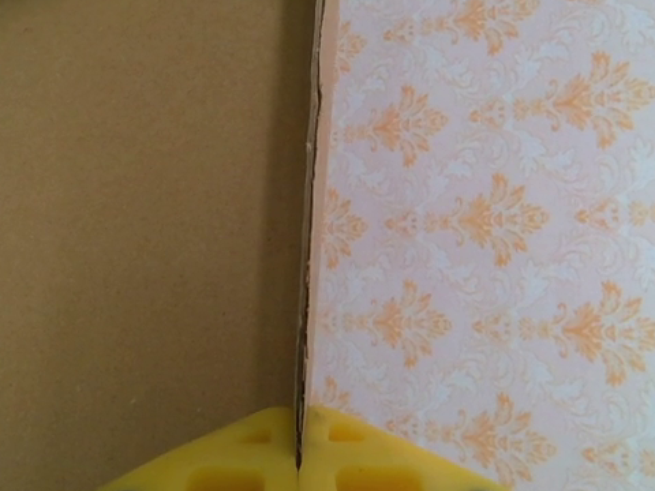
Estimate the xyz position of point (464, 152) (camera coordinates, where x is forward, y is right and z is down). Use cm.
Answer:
(36.9, 9.4, -6.4)

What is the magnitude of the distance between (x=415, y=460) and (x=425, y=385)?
1.012 ft

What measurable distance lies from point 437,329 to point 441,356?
0.02 meters

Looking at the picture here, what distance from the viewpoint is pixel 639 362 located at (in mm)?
315

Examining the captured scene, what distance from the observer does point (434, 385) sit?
36.7 cm

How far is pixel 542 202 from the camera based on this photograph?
345mm

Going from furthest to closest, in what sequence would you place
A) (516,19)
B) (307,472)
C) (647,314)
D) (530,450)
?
(516,19), (530,450), (647,314), (307,472)

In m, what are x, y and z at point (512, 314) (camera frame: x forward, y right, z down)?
(0.348, 0.118, 0.044)

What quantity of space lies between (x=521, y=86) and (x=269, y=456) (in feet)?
1.11

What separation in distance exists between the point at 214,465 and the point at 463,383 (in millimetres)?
311

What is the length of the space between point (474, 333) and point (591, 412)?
0.263 ft

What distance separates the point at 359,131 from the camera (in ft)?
1.33

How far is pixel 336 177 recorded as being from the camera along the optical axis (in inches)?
16.23

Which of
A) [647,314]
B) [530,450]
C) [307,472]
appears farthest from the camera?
[530,450]

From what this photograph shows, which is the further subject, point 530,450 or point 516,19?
point 516,19

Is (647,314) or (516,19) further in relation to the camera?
(516,19)

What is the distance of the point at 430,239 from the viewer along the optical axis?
376mm

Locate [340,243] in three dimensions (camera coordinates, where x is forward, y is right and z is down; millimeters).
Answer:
(406, 9, -2)

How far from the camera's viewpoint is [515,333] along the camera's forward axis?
1.136 ft

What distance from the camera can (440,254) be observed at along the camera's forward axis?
37.2 centimetres

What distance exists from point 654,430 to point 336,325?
0.20 meters

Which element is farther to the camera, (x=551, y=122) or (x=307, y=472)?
(x=551, y=122)

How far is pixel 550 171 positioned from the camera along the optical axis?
344 millimetres
